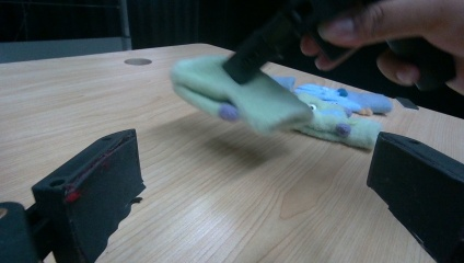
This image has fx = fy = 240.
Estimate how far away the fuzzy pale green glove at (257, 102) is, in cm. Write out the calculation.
Real size ≈ 11.9 cm
Edge pixels: (172, 67), (307, 123)
Size in the image = √((307 − 172)² + (123 − 67)²) = 146 px
Distance = focal length × real size ÷ size in the image = 240 × 11.9 ÷ 146 = 19.6 cm
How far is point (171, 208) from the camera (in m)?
0.163
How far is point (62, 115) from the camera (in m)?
0.254
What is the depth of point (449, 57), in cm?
14.2
